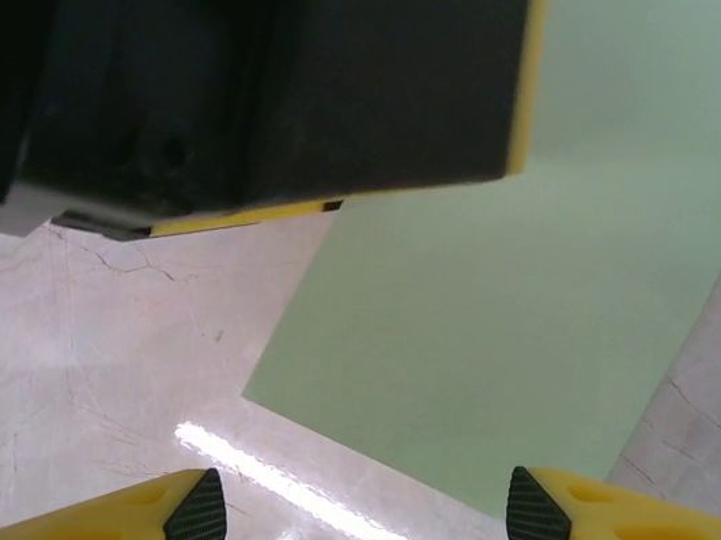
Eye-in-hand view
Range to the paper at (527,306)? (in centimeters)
Around 15.5 cm.

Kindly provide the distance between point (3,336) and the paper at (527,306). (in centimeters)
Around 19.0 cm.

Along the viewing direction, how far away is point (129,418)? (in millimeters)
Around 183 mm.

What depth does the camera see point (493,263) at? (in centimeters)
Around 15.9 cm.

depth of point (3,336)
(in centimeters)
Around 20.0 cm.

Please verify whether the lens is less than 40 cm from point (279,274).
Yes.

